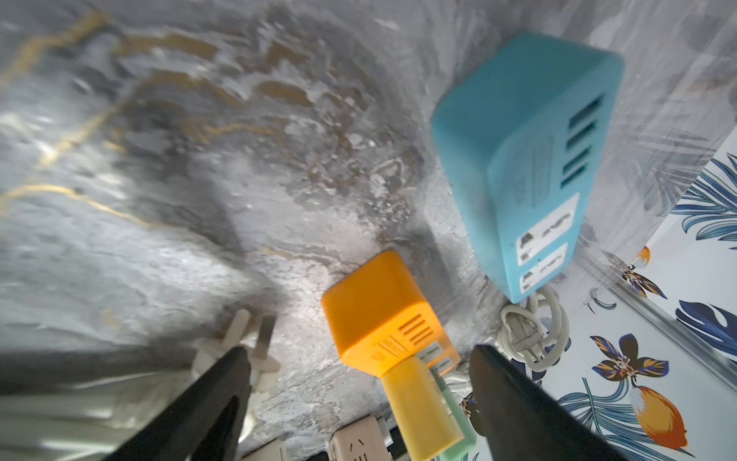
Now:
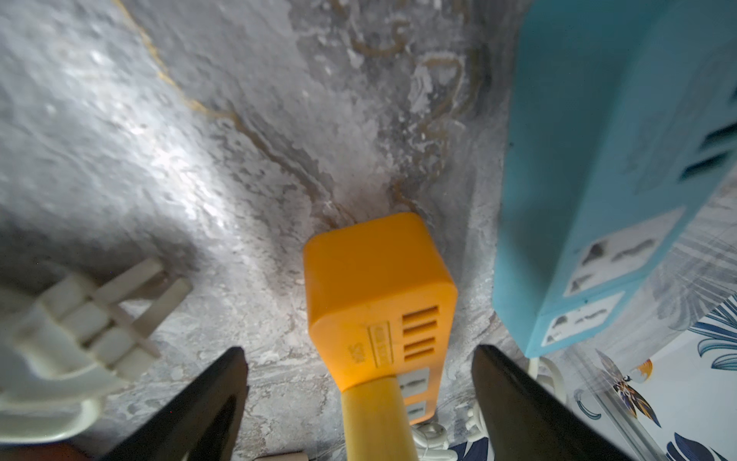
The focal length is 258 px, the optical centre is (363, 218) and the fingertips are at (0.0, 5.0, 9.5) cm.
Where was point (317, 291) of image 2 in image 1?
[337, 334]
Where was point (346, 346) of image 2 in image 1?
[369, 357]
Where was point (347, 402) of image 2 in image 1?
[385, 383]
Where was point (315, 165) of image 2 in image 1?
[323, 249]
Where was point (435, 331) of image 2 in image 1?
[427, 324]
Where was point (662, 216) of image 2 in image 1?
[563, 204]
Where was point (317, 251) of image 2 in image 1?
[330, 304]
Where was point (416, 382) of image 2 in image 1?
[432, 350]
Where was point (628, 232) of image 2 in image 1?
[543, 222]
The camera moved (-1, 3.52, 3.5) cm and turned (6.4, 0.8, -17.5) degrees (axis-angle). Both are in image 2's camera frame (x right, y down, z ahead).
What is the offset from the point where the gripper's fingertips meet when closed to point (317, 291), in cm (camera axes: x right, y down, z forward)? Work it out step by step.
In image 1: (337, 334)
Lens distortion: small, but non-square pixels can throw off triangulation
Depth ≈ 8.0 cm
Right of the camera ≈ -1.4 cm
Down from the camera ≈ 2.1 cm
From the fingertips = (right, down, depth) − fingertips = (-1.4, 2.1, 8.0) − (0.0, 5.0, 9.5) = (-1.4, -2.9, -1.5) cm
Would the fingertips close on that exact spot? no
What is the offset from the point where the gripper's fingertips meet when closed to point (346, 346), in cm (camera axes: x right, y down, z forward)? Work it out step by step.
In image 1: (369, 357)
Lens distortion: small, but non-square pixels can throw off triangulation
Depth ≈ 8.4 cm
Right of the camera ≈ -0.6 cm
Down from the camera ≈ 3.9 cm
From the fingertips = (right, down, depth) − fingertips = (-0.6, 3.9, 8.4) − (0.0, 5.0, 9.5) = (-0.6, -1.1, -1.1) cm
Would the fingertips close on that exact spot? maybe
